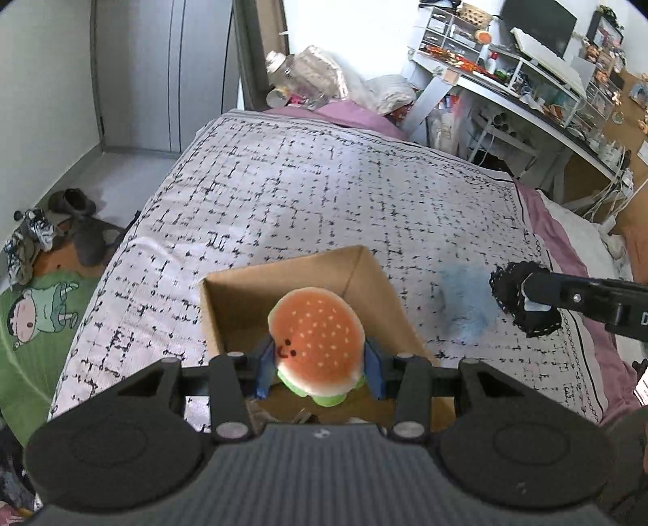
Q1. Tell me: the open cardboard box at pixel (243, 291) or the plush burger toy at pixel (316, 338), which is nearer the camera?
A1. The plush burger toy.

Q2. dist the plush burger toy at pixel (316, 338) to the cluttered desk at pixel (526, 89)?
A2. Approx. 1.245 meters.

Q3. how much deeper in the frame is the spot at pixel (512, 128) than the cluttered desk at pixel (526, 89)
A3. Approx. 0.131 meters.

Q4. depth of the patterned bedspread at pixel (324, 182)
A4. Approx. 0.507 meters.

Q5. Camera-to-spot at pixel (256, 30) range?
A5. Approx. 0.599 meters.

